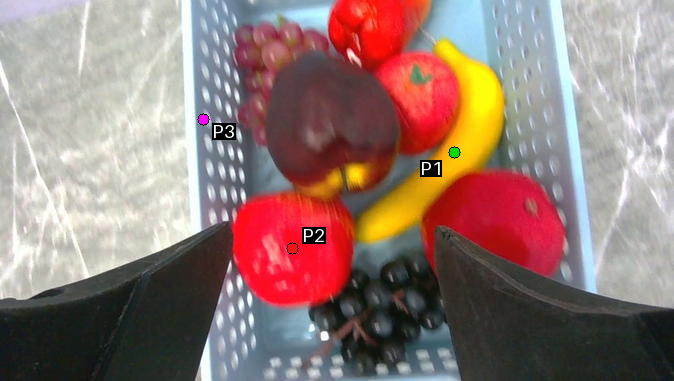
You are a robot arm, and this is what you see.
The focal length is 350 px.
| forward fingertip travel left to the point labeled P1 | 8.7 centimeters |
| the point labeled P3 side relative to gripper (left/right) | left |
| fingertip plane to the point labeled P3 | 7.8 centimeters |
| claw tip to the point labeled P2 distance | 5.0 centimeters |
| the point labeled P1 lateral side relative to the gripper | right |
